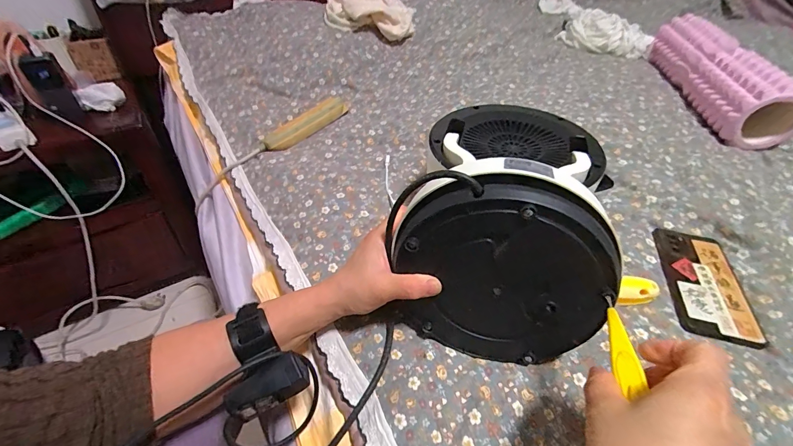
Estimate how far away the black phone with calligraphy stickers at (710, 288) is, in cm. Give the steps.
Edges: (654, 229), (765, 347)
Real span ≈ 19.3 cm
Apparent span = √((765 - 654)² + (347 - 229)²) = 162 px
Focal length ≈ 360 px
Depth = focal length × real span / apparent span = 360 × 19.3 / 162 = 42.9 cm
